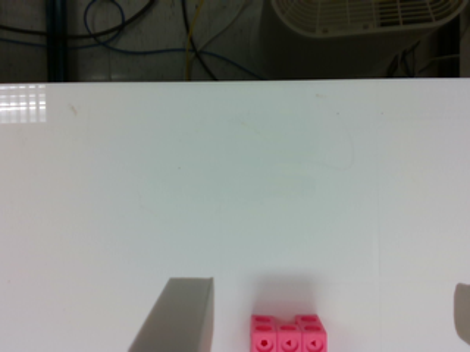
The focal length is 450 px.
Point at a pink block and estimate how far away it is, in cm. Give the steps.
Location: (263, 333)
Endpoints: (251, 333), (275, 333)
Span in the image = 275 - 251 = 24 px
Physical span ≈ 1.8 cm
Distance from the camera = focal length × physical span / span in the image = 450 × 1.8 / 24 = 33.8 cm
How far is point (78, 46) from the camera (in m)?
1.31
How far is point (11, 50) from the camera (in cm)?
129.7
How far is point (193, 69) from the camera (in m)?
1.32
